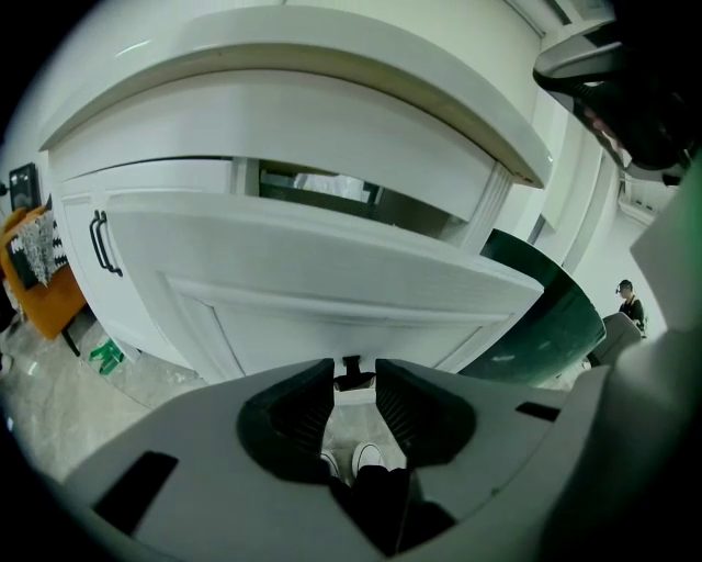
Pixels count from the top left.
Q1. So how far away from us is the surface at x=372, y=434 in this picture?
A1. 39.8cm

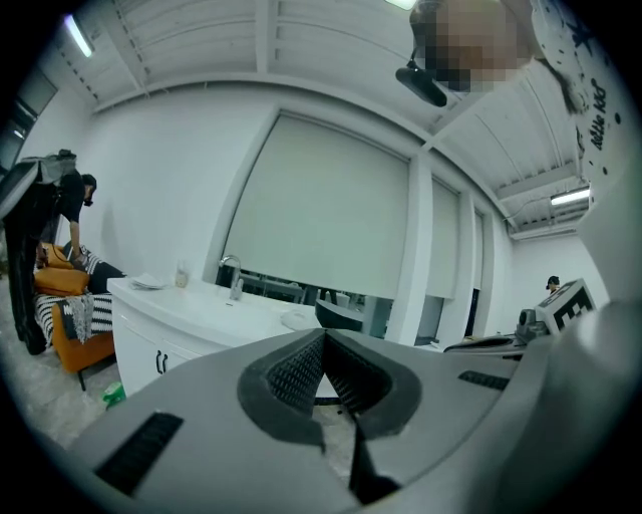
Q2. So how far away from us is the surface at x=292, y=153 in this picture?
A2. 115.2cm

